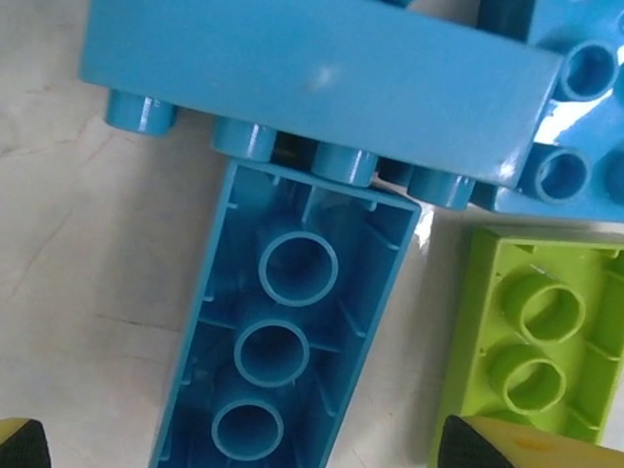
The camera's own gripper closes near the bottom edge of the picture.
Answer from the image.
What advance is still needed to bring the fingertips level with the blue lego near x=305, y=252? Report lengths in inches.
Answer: 0.7 inches.
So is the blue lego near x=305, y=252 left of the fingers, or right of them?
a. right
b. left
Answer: a.
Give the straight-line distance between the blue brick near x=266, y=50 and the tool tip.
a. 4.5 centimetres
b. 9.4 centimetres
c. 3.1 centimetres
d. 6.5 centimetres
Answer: d.
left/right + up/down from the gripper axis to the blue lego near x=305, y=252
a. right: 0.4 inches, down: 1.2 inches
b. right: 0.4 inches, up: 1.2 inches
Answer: b.
